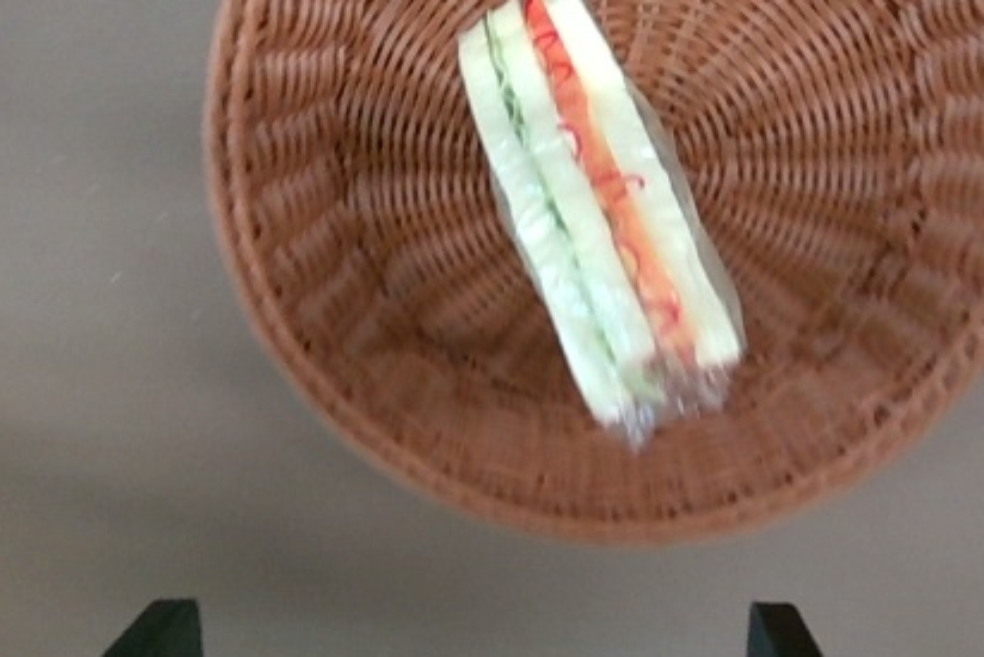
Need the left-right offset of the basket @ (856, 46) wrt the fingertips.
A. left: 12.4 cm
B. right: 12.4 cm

B.

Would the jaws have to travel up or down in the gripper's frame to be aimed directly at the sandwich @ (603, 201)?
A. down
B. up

B.

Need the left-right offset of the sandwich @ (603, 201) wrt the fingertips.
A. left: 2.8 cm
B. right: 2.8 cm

B.

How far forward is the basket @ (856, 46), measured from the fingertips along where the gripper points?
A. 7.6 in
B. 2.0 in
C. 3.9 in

A.

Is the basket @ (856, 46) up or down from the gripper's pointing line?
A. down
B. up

B.

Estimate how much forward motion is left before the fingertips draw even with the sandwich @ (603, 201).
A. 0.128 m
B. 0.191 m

A.

